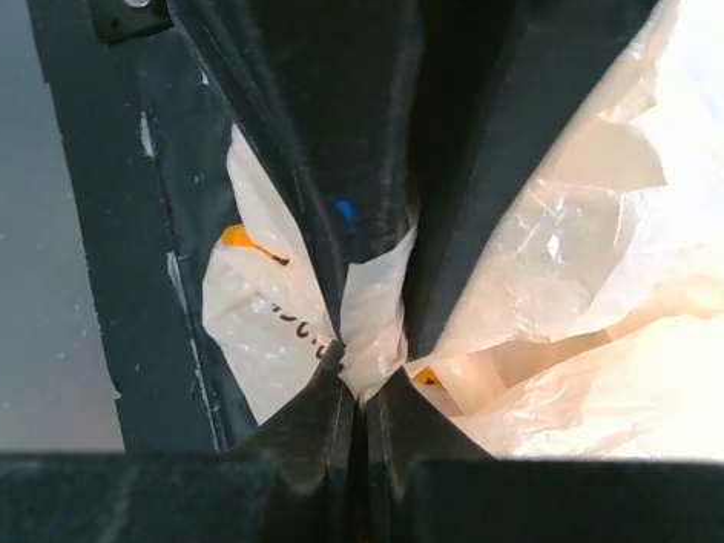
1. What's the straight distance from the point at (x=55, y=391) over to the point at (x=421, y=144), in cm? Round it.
around 35 centimetres
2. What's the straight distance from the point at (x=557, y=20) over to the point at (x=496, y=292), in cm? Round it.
around 8 centimetres
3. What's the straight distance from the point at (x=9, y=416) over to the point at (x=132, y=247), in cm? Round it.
around 13 centimetres
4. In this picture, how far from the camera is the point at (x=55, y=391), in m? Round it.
around 0.36 metres
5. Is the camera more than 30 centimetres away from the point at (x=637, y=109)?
no
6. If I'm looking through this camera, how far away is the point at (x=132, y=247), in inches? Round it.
around 14 inches
